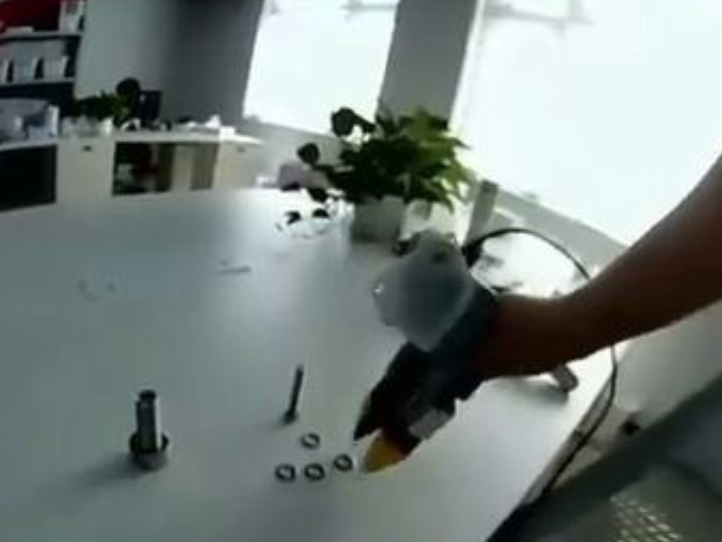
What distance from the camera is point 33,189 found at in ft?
12.469

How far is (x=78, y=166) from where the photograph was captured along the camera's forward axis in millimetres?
2531

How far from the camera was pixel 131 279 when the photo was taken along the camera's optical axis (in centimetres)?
64.4

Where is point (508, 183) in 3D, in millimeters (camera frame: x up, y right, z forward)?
(567, 913, 2685)

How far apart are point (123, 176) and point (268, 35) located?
79.61 inches

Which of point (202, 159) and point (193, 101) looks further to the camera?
point (193, 101)

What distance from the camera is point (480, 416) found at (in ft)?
1.688

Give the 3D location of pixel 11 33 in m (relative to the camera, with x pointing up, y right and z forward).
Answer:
(3.009, -3.675, 3.494)

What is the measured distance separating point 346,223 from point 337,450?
92.1 cm

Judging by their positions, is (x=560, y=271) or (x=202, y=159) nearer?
(x=560, y=271)

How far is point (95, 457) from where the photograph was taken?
0.307m

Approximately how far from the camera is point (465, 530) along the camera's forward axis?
337 mm

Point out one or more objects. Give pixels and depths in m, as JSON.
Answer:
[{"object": "thick stud", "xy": [146, 429], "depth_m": 0.306}, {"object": "potted plant", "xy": [390, 166], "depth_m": 1.043}]

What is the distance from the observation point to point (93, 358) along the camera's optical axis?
43.2 centimetres

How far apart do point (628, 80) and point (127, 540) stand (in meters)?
2.862

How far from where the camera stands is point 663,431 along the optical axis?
285 mm

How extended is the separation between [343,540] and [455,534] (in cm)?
10.0

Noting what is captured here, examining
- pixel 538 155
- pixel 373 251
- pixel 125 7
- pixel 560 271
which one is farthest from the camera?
pixel 125 7
